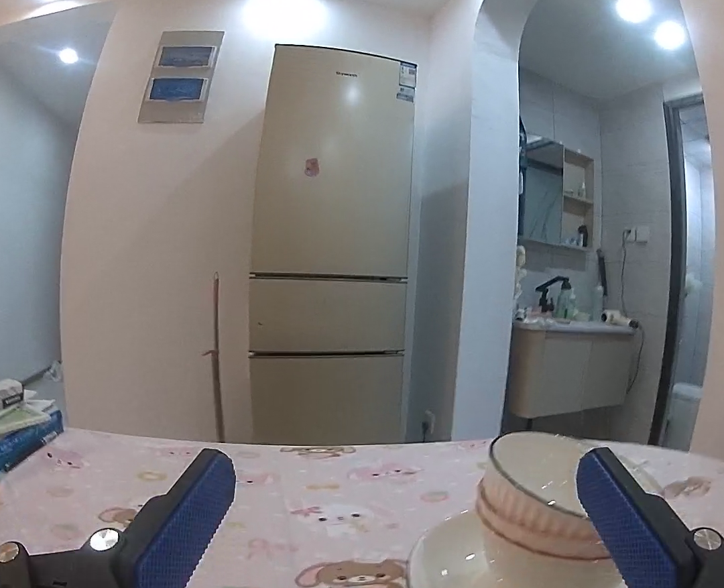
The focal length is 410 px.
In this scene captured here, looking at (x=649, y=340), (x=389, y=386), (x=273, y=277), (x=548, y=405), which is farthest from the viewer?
(x=649, y=340)

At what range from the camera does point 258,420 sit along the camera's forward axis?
1.272m

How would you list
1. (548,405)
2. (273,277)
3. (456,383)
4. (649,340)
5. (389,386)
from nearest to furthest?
(273,277) → (389,386) → (456,383) → (548,405) → (649,340)

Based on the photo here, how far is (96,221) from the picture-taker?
1.544 meters

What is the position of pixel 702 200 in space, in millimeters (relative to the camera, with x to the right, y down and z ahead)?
(2869, -894, 2573)

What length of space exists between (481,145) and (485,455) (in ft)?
4.409

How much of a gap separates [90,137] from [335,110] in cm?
120.2

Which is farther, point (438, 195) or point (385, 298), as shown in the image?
point (438, 195)

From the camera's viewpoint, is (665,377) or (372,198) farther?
(665,377)

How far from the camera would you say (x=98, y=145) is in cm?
152.8

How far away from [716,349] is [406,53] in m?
1.952

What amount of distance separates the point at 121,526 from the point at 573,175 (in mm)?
2552

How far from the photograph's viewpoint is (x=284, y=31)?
171.8 centimetres

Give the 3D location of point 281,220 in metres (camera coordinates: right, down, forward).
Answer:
(-0.255, -0.235, 1.279)

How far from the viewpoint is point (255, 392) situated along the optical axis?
127.0cm

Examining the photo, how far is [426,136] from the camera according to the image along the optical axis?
1925 millimetres

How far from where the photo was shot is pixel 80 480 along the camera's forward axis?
348mm

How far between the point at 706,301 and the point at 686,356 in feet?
1.698

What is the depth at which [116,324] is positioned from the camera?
5.182 ft

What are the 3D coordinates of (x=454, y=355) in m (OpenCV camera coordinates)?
(0.361, 0.239, 1.566)

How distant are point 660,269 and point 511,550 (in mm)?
2247

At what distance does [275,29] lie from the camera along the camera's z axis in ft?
5.594

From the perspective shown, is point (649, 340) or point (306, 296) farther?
point (649, 340)
